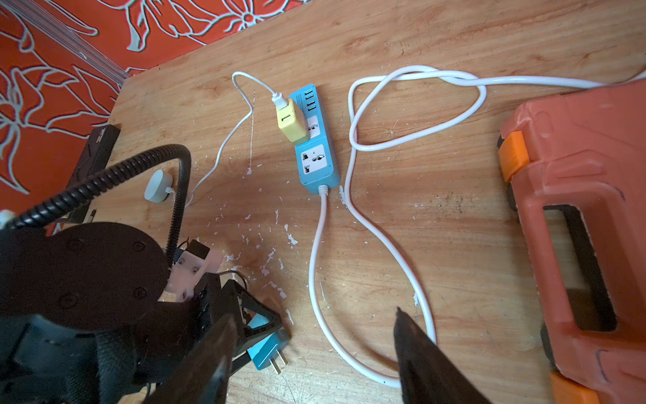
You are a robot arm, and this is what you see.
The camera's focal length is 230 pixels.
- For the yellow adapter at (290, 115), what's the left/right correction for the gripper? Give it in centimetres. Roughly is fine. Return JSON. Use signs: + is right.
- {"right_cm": -3}
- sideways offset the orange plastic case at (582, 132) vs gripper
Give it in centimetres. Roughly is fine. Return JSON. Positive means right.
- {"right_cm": 21}
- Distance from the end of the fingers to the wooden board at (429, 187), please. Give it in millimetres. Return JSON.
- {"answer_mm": 227}
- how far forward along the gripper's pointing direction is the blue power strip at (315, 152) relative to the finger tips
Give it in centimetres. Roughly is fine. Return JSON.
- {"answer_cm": 24}
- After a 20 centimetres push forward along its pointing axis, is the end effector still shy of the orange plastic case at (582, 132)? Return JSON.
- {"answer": false}
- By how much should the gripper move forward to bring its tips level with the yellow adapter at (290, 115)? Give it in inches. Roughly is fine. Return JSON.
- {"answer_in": 9}
